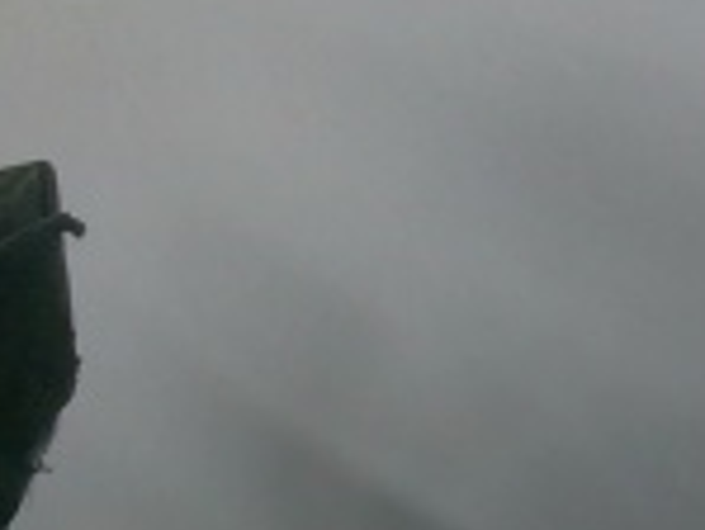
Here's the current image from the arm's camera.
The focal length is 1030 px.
Input: Looking at this photo, what's the depth of the point at (693, 399)?
A. 93.9 centimeters
B. 47.4 centimeters
C. 23.9 centimeters
D. 12.1 centimeters
Output: D
Input: Which object lies further away from the lens, the point at (603, 243) or the point at (276, 144)?
A. the point at (276, 144)
B. the point at (603, 243)
Output: A
Input: i need the depth for the point at (78, 26)
A. 30.2 centimeters
B. 17.9 centimeters
C. 10.6 centimeters
D. 6.3 centimeters
Output: B
Input: Depth to the point at (645, 451), please.
A. 17.4 centimeters
B. 25.4 centimeters
C. 12.0 centimeters
Output: C
Input: Say the depth of the point at (499, 414).
A. 22.7 centimeters
B. 12.7 centimeters
Output: B
Input: How far away from the viewer does the point at (314, 447) sit?
A. 23.4 centimeters
B. 13.3 centimeters
C. 7.5 centimeters
Output: B
